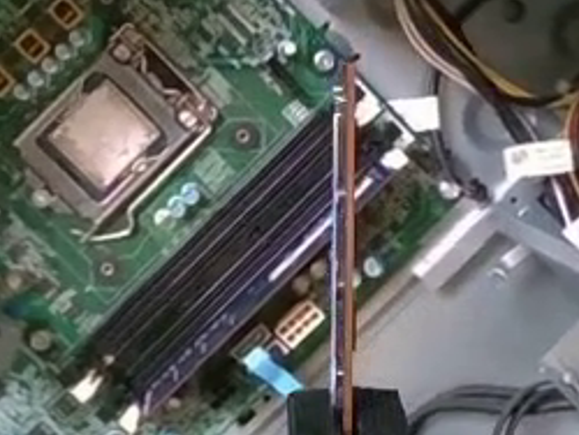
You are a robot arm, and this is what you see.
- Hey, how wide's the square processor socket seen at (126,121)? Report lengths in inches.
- roughly 2.6in
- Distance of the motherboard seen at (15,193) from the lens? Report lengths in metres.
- roughly 0.358m
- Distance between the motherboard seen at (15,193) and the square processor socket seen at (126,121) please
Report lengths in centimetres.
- roughly 5.3cm
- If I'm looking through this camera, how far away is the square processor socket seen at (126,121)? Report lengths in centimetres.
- roughly 35.3cm
